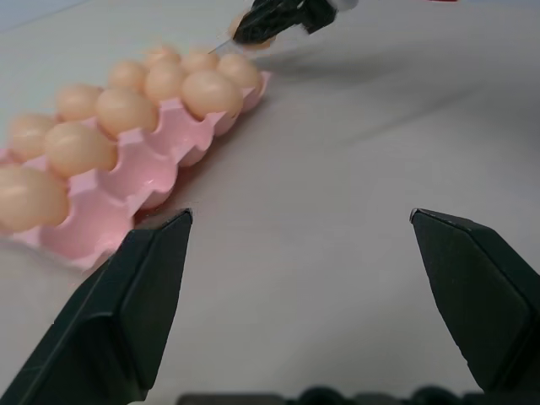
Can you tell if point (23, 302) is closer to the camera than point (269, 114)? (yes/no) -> yes
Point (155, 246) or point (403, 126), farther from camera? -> point (403, 126)
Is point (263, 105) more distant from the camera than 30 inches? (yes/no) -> no
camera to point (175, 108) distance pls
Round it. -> approx. 10 inches
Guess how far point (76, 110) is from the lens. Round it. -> approx. 10 inches
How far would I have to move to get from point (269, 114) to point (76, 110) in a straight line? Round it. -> approx. 6 inches
